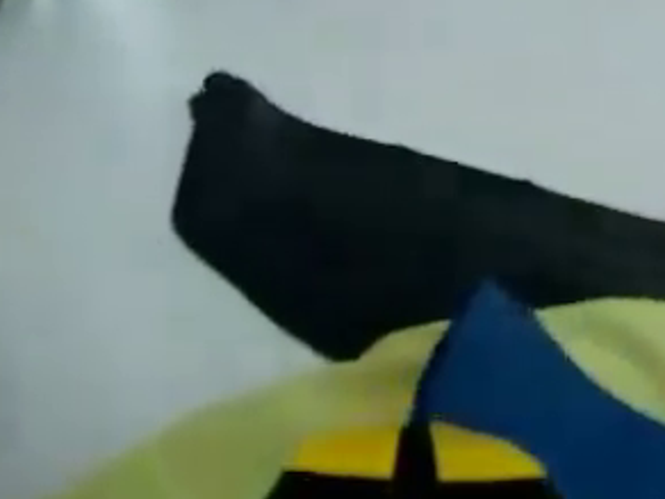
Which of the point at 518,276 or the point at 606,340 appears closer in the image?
the point at 606,340

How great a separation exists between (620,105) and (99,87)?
47.3 centimetres

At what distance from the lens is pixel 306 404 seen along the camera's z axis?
18.6cm

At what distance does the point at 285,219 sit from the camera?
0.846 feet

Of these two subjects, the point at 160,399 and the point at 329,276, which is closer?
the point at 160,399

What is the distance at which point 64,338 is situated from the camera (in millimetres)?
228

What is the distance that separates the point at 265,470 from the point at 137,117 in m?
0.306

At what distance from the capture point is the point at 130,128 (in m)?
0.357

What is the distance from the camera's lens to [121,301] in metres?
0.241

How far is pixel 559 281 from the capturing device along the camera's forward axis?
206 mm

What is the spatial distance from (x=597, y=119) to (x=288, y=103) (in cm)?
23.1

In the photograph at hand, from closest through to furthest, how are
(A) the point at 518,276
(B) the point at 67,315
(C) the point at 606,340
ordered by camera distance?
1. (C) the point at 606,340
2. (A) the point at 518,276
3. (B) the point at 67,315

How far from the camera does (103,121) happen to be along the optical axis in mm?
372

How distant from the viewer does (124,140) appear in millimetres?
348

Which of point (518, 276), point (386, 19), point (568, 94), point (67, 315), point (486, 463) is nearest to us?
point (486, 463)

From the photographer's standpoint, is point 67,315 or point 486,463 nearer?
point 486,463

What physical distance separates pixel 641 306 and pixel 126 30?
24.07 inches

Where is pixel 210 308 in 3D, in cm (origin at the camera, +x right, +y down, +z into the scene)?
(-6.1, 3.0, 23.2)

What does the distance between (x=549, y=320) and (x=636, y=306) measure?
43 millimetres

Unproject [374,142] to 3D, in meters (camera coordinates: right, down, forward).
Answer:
(0.026, -0.067, 0.295)

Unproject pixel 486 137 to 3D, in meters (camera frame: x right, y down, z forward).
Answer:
(0.099, -0.072, 0.293)

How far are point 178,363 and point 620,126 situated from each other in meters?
0.318

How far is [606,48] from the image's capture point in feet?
1.206
